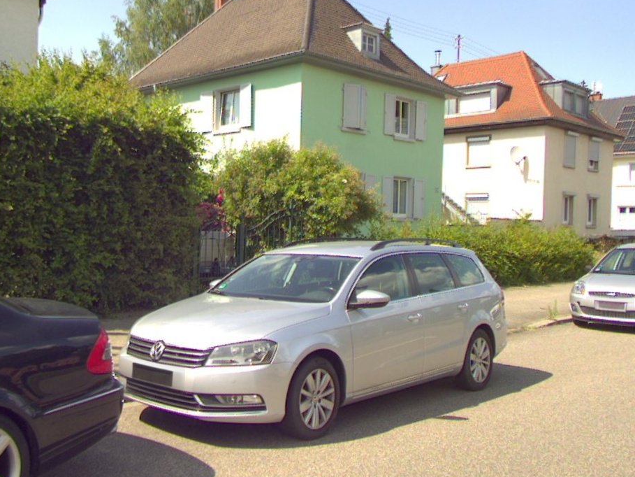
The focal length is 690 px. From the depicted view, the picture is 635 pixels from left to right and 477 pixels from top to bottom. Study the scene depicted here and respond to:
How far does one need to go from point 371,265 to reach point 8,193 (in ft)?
18.4

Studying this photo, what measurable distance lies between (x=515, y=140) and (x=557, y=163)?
2293 millimetres

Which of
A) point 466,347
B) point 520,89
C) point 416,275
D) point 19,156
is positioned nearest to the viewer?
point 416,275

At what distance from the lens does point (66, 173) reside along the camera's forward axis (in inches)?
379

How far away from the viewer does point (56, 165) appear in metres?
9.78

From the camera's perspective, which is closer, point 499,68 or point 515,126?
point 515,126

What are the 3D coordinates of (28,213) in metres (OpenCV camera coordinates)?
(-4.12, -0.34, 9.39)

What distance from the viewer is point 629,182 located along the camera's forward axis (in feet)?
177

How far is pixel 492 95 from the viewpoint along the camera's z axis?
132ft

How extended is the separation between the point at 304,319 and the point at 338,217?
31.6 ft

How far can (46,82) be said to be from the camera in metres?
10.1

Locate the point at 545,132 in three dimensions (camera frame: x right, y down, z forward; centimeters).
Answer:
(1098, -506, 3760)

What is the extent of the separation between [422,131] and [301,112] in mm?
7045

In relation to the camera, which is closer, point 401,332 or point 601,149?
point 401,332

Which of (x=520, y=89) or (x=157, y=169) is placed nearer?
(x=157, y=169)

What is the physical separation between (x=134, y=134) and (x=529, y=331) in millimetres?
7003

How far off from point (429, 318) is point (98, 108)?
6.44 m

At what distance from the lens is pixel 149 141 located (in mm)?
11160

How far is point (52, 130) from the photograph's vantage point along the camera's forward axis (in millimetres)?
9806

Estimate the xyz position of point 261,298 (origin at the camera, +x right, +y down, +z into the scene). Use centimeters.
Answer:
(-48, 48, 583)

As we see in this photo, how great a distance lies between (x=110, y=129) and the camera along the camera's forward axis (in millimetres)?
10177

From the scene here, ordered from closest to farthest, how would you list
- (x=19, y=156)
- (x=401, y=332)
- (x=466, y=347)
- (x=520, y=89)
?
(x=401, y=332)
(x=466, y=347)
(x=19, y=156)
(x=520, y=89)

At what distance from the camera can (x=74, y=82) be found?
12133 mm
